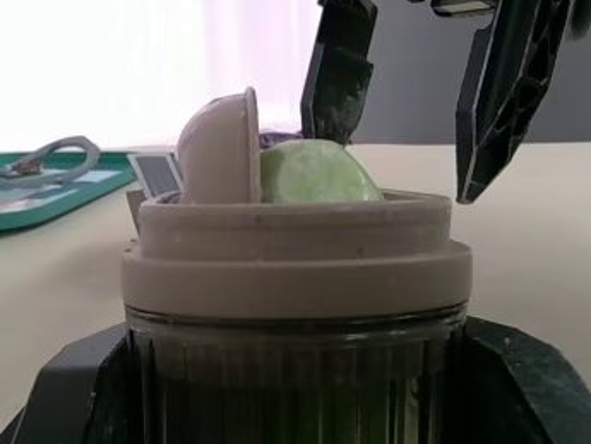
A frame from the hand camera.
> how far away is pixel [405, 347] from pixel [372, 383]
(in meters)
0.005 m
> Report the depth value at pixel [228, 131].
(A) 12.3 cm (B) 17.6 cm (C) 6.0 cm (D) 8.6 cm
(D)
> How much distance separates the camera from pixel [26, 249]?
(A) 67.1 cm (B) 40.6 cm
(B)
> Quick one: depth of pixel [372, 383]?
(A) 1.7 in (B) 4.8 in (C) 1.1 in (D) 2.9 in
(D)
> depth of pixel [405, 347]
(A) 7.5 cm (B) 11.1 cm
(A)
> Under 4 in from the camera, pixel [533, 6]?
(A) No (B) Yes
(A)
